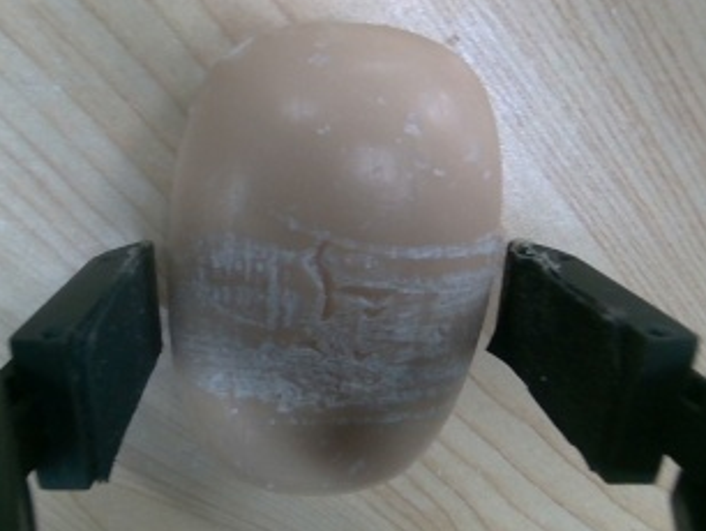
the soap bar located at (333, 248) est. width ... 0.054 m.
